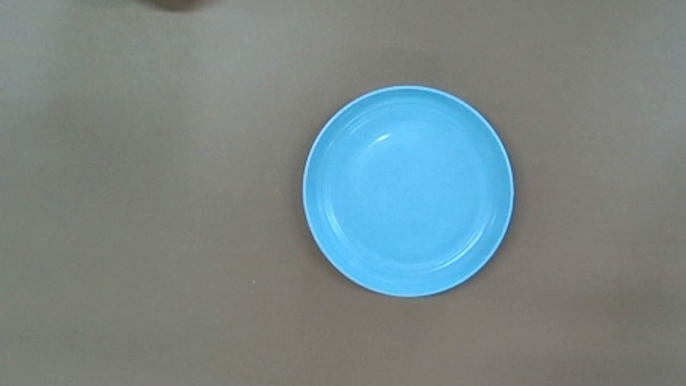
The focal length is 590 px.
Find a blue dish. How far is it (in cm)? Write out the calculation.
Pixel: (409, 190)
Endpoints: (302, 191), (514, 191)
Size in the image = 514 - 302 = 212 px
Actual size ≈ 20.2 cm
Distance from the camera = focal length × actual size / size in the image = 590 × 20.2 / 212 = 56.2 cm
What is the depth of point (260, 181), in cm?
57.2
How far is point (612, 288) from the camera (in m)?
0.590
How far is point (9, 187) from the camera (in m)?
0.576
